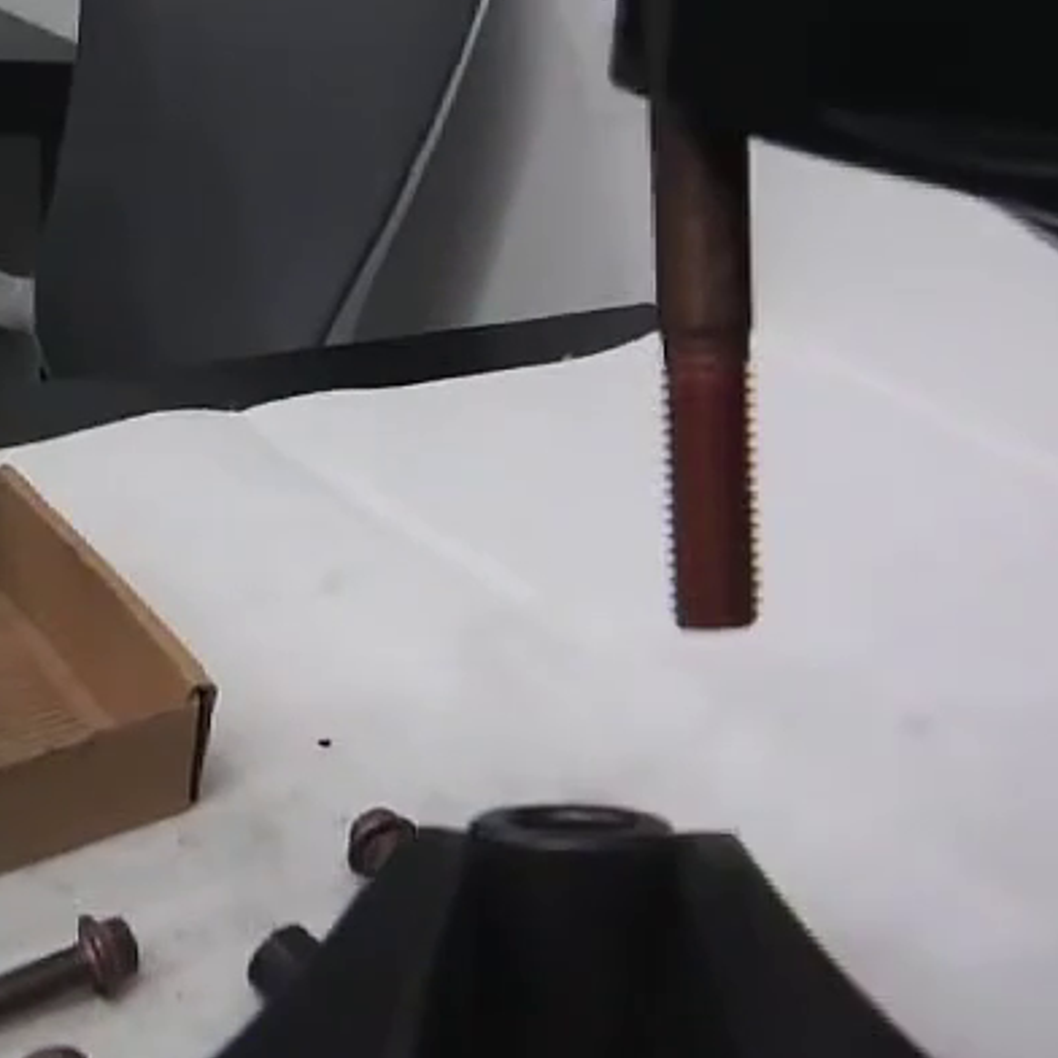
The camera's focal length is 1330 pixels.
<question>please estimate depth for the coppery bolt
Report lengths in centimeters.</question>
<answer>12.7 cm</answer>
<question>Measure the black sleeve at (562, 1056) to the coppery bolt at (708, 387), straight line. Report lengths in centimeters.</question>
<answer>6.2 cm</answer>
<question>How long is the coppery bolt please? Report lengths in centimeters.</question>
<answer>4.8 cm</answer>
